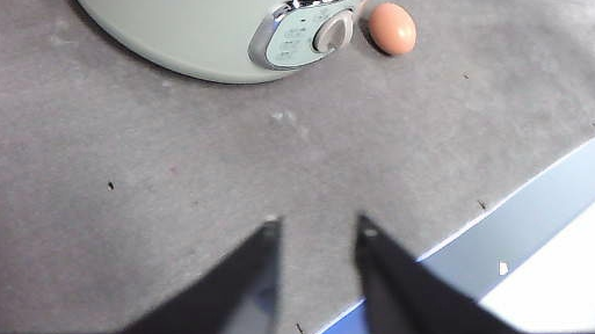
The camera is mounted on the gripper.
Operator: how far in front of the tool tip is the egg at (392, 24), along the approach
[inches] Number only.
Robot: 16.4
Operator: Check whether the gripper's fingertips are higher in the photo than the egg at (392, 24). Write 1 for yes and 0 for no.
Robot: 0
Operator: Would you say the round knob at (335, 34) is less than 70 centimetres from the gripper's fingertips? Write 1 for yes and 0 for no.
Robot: 1
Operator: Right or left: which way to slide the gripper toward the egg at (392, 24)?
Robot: right
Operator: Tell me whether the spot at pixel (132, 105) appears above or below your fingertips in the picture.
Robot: above
